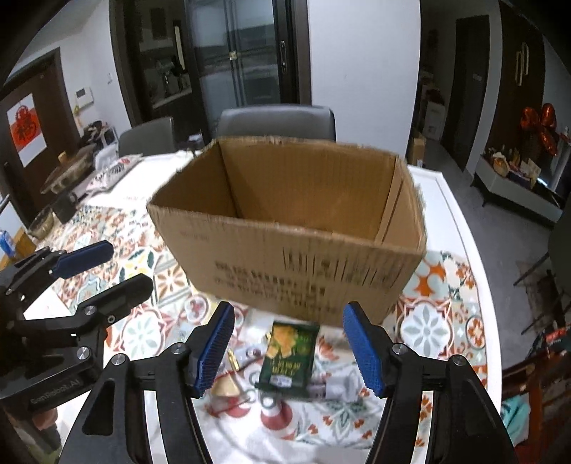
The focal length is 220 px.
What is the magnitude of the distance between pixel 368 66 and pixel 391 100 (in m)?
0.231

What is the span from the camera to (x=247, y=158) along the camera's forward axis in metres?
0.267

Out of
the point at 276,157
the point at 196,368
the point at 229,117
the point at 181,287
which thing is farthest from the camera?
the point at 229,117

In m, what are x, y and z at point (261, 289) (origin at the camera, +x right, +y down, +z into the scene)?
(-0.027, 0.042, 0.209)

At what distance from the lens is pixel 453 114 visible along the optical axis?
1942 millimetres

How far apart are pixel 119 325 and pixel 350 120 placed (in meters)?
1.351

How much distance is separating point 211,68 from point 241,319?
62.44 inches

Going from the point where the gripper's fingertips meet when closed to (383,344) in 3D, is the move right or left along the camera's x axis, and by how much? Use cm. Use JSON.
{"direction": "right", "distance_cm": 3.9}

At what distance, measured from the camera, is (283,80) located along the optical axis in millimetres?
1057

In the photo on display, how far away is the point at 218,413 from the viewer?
0.178 m

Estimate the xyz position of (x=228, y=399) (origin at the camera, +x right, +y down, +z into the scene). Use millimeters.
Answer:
(-65, 166, 190)

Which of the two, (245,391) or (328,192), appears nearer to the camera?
(245,391)

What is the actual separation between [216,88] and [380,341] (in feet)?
5.469

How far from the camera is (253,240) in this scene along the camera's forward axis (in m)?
0.150

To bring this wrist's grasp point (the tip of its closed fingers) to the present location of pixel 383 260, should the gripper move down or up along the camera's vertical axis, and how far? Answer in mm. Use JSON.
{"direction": "up", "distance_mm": 28}

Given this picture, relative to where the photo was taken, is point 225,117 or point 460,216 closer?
point 460,216

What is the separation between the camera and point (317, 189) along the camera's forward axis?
273 millimetres

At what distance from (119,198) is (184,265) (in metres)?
0.490

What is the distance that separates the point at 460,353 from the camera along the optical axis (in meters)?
0.192

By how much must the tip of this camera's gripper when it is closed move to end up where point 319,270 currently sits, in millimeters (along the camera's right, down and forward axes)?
(21, -19, 25)

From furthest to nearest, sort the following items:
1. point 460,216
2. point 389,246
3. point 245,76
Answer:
point 245,76 > point 460,216 > point 389,246

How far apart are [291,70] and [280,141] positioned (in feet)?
3.900

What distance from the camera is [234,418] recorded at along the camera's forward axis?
0.174 meters

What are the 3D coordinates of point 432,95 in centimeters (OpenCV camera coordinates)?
(211.8, -222.8, 214.9)

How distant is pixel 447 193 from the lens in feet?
1.342

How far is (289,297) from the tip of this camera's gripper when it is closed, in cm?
7.4

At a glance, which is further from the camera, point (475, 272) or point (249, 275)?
point (475, 272)
